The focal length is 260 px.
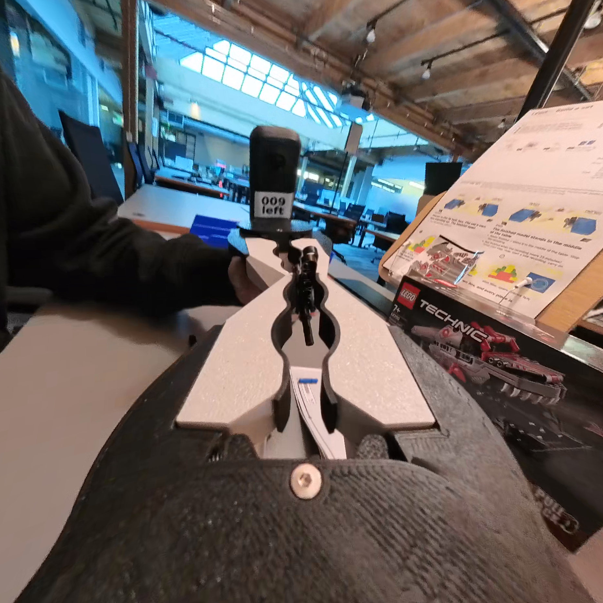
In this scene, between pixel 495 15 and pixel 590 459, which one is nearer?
pixel 590 459

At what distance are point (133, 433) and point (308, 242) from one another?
7.65 inches

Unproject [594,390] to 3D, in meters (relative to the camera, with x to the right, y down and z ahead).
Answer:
(0.227, 0.069, 0.200)

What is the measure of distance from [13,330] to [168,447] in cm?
40.6

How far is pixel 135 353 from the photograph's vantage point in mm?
299

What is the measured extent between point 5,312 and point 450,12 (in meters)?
5.192

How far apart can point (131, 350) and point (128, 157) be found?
486.0cm

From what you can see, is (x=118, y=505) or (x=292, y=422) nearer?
(x=118, y=505)

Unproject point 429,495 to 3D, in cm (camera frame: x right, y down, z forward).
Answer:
(2.3, 3.5, 4.8)

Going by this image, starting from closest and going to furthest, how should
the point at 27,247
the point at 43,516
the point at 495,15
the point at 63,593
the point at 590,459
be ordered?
the point at 63,593 → the point at 43,516 → the point at 590,459 → the point at 27,247 → the point at 495,15

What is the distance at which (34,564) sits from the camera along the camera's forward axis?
5.51 inches

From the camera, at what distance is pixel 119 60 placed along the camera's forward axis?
486.3 centimetres

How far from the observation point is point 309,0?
3.649 metres

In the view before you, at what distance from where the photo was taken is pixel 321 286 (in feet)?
0.386

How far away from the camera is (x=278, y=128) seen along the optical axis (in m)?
0.224

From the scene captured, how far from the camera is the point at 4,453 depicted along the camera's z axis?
18.2cm

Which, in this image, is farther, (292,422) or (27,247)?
(27,247)

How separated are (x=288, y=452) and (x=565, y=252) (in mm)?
436

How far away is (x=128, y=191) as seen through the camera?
12.539 feet

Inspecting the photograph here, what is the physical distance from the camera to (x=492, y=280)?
39.8cm

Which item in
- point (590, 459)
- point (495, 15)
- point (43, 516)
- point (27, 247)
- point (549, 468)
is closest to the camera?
point (43, 516)

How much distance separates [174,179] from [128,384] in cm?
314.5

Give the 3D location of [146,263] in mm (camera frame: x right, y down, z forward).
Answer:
(-193, -48, 330)
